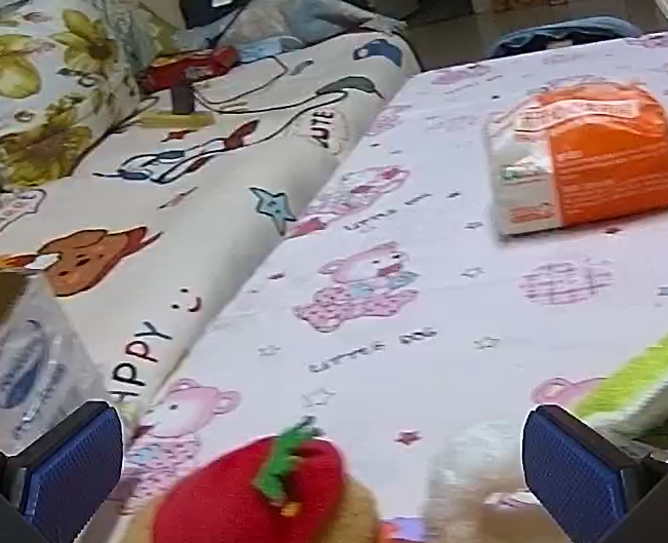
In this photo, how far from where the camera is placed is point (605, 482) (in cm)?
9.7

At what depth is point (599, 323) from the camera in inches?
14.11

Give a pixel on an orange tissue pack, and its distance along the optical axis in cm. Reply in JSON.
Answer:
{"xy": [584, 164], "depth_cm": 43.1}

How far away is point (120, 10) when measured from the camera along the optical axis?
1.801m

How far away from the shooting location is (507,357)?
0.360 metres

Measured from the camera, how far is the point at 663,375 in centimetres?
21.4

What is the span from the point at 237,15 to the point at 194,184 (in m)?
0.916

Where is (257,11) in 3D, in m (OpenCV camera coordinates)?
(-0.193, -0.650, 1.833)

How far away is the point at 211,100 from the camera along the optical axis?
1.600 metres

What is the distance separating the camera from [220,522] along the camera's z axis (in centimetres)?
19.6

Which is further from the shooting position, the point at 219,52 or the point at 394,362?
the point at 219,52

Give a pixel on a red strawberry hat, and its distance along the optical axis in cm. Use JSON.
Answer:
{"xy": [257, 532], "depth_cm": 19.2}

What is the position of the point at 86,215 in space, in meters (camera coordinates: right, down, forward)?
(-0.381, -0.085, 1.134)

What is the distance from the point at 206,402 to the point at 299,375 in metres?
0.052

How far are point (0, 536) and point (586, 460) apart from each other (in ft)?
0.258

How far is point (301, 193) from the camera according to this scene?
1069mm

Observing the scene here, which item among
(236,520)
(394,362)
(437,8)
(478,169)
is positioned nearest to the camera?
(236,520)

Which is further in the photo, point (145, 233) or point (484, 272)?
point (145, 233)

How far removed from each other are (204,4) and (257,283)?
162.2cm
